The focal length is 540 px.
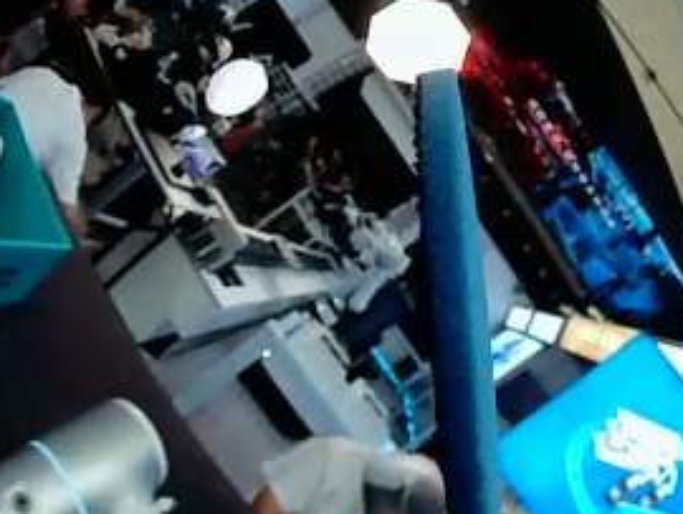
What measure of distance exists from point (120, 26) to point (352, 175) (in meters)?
4.17

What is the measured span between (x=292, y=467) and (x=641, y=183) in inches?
224.04

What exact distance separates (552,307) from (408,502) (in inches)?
253.51

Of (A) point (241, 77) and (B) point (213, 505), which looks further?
(A) point (241, 77)

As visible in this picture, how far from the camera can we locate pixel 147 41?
2.35 m

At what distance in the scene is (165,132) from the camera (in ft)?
7.53

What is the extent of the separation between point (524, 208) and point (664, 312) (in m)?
2.17

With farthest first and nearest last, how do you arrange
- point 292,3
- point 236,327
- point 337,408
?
point 292,3 → point 236,327 → point 337,408

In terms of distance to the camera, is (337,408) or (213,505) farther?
(337,408)

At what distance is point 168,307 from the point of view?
8.711 ft

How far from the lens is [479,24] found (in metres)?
5.87

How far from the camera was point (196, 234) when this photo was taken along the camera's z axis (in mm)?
2609

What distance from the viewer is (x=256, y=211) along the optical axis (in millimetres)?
5588

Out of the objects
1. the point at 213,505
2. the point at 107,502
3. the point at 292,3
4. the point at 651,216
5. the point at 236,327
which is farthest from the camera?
the point at 292,3

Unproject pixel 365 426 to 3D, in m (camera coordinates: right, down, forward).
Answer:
(0.077, 0.653, 2.014)

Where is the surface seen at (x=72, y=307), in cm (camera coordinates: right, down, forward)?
(-50.0, 7.6, 88.9)

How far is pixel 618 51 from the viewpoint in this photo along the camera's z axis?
16.046 ft

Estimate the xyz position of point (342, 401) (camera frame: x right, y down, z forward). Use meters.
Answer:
(-0.008, 0.585, 2.151)

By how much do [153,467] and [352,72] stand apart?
6.34 meters

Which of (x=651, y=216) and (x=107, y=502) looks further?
(x=651, y=216)

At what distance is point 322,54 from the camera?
6309 millimetres

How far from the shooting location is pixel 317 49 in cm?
631.1

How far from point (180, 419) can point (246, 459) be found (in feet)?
6.76
